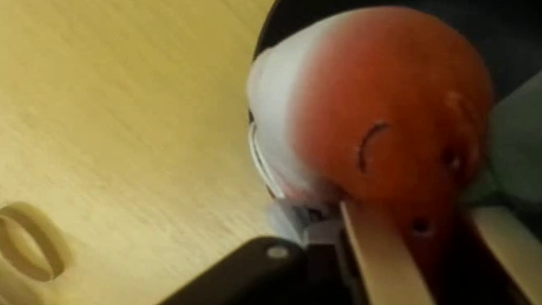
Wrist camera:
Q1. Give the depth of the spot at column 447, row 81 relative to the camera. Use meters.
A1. 0.130 metres

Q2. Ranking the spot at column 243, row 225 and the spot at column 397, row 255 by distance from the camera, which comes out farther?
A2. The spot at column 243, row 225

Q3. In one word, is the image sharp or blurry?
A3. Blurry

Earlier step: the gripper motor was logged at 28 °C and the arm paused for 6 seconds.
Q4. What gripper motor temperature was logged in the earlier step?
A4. The gripper motor was logged at 28 °C.

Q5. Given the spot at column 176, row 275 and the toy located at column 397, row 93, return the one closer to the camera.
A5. The toy located at column 397, row 93

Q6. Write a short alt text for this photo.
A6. Close-up of a rounded orange-red and white object at a gripper's fingers.

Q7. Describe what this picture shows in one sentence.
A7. A gripper's pale fingers are at a rounded orange-red and white object with dark markings, beside a light wood-look surface with a ring-shaped item at the left edge.

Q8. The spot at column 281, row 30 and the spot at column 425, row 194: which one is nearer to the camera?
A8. The spot at column 425, row 194

